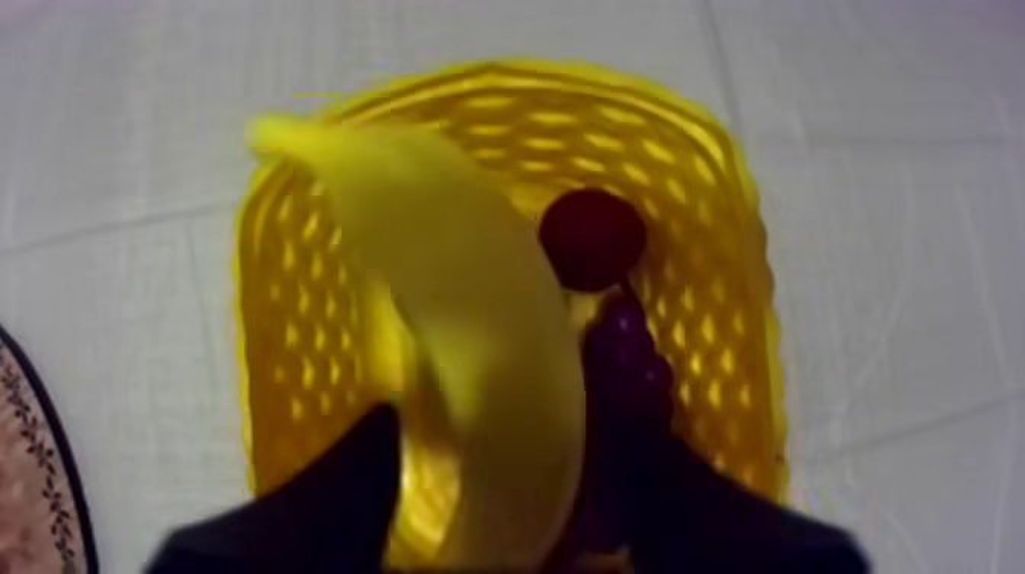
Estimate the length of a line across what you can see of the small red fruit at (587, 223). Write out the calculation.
True span ~ 4.4 cm
Edge pixels: (572, 192), (617, 283)
Span in the image = sqrt((617 - 572)**2 + (283 - 192)**2) = 102 px
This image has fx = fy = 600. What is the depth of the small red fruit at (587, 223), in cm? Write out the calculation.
Depth = focal length * true span / span in the image = 600 * 4.4 / 102 = 25.9 cm
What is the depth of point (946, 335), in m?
0.290
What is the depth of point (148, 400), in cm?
26.9
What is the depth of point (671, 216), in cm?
23.8
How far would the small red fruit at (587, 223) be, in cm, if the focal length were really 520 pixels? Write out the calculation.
Depth = focal length * true span / span in the image = 520 * 4.4 / 102 = 22.4 cm
